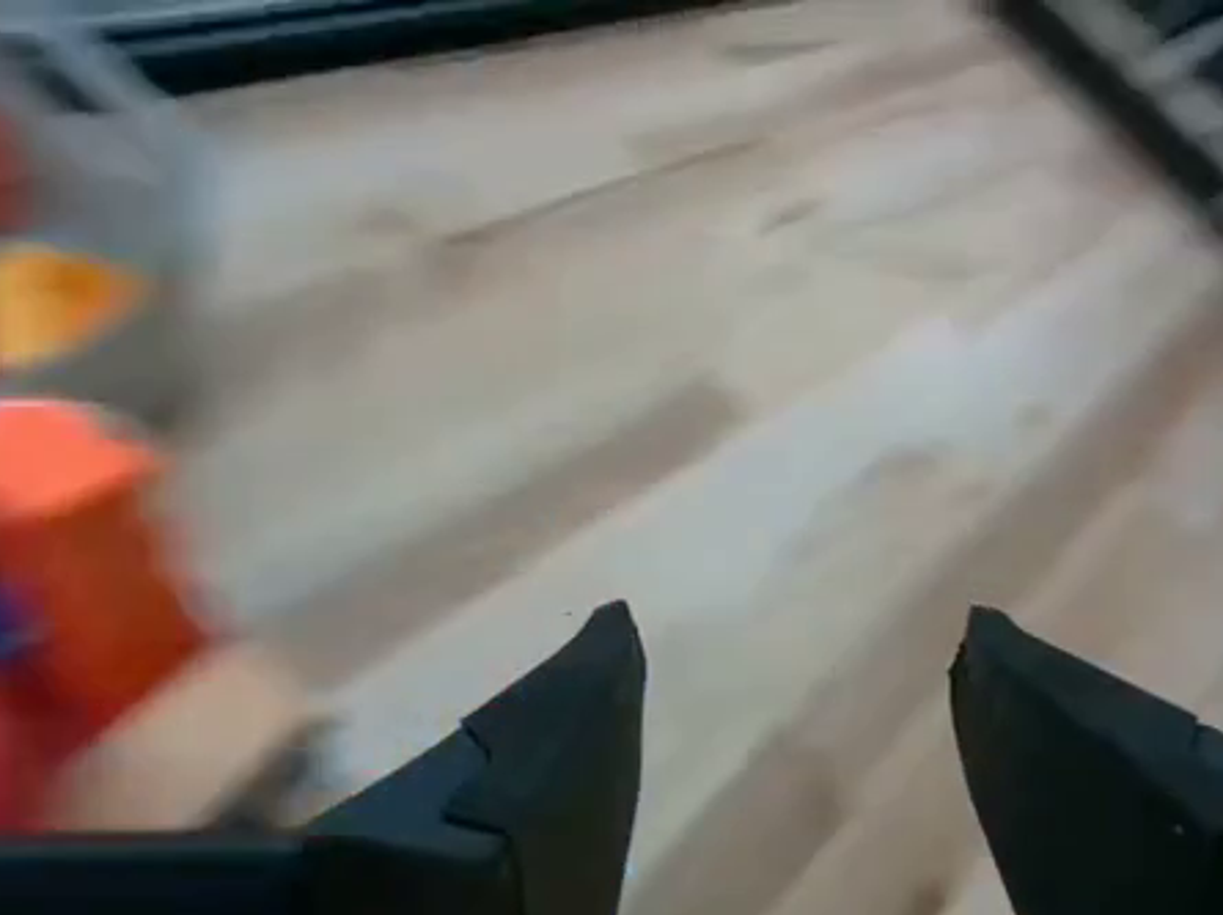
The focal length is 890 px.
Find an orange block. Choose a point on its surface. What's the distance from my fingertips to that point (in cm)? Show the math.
Where the fingertips would meet: pixel (794, 658), depth ≈ 11.0 cm
Orange block: pixel (34, 479), depth ≈ 15.9 cm
Forward = object depth - fingertip depth = 15.9 - 11.0 = 4.9 cm
Right of the fingertips ≈ -13.3 cm
Down from the fingertips ≈ -2.3 cm
Straight-line distance = sqrt(forward^2 + right^2 + down^2) = sqrt(4.9^2 + (-13.3)^2 + (-2.3)^2) = 14.4 cm
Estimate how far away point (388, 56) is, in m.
0.388
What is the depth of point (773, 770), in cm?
29.3
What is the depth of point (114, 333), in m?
0.220
